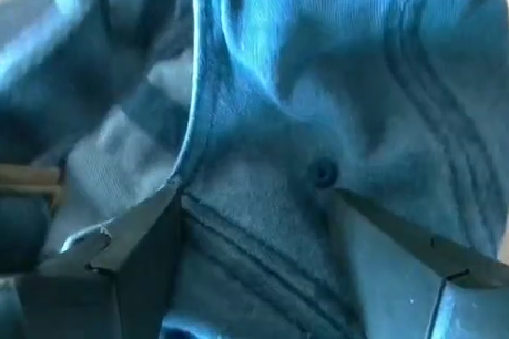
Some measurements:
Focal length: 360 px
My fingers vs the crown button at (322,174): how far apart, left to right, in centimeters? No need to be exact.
2 cm to the right

